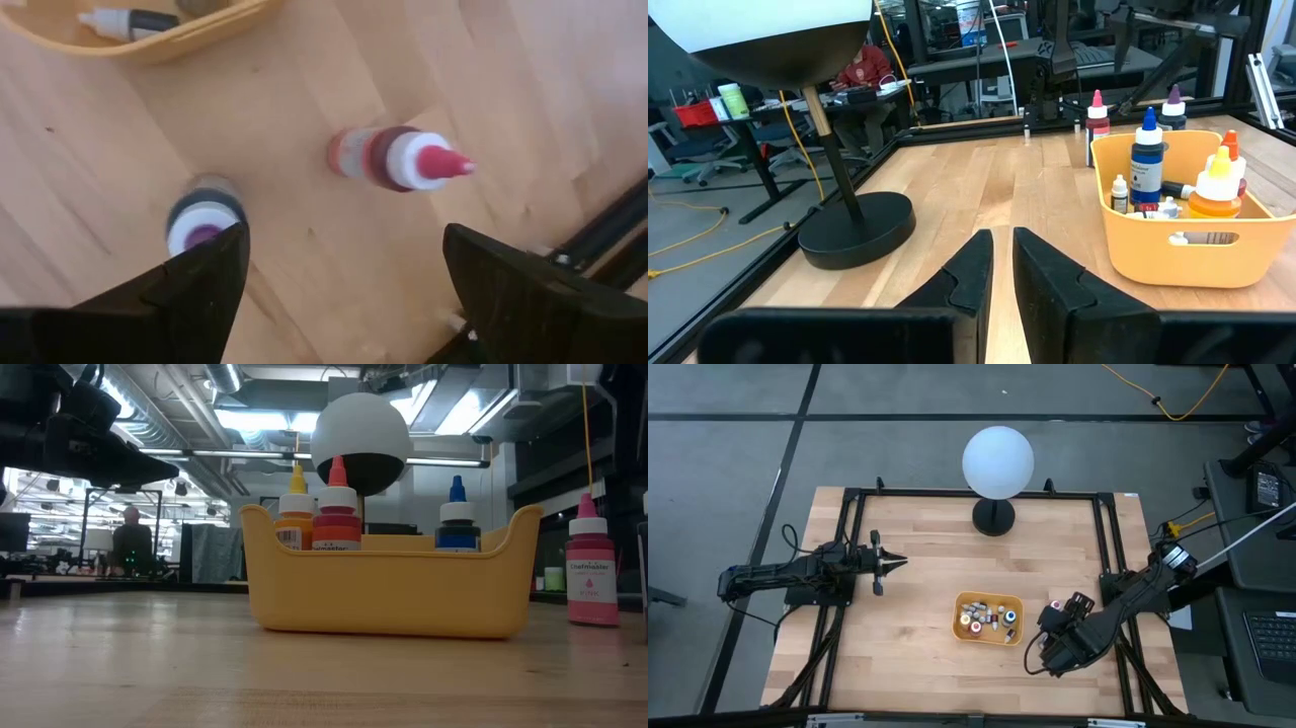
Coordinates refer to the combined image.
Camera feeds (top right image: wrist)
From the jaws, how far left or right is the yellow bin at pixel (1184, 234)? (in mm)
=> right: 157 millimetres
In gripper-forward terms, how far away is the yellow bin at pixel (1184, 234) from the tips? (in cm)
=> 13.6 centimetres
